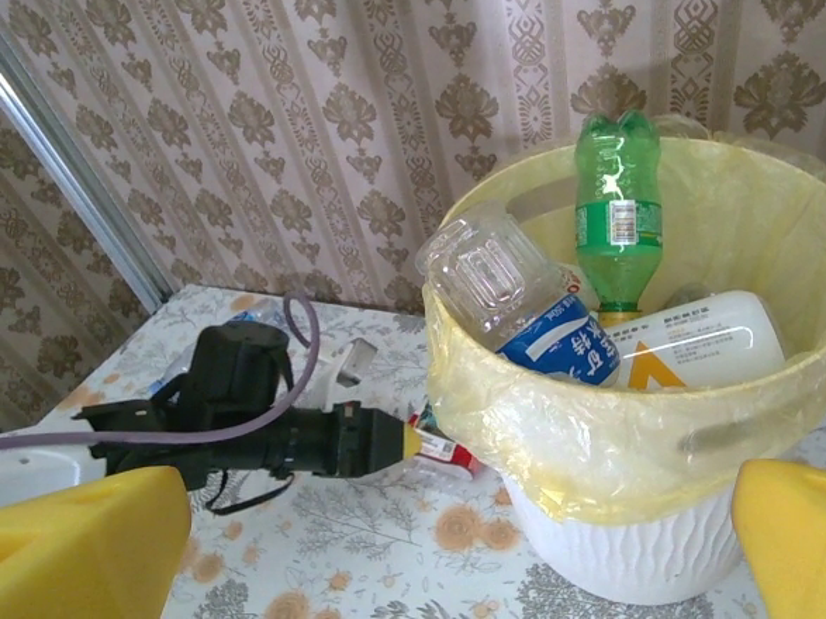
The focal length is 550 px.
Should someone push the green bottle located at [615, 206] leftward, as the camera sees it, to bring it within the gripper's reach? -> yes
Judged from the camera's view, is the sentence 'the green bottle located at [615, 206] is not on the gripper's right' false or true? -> false
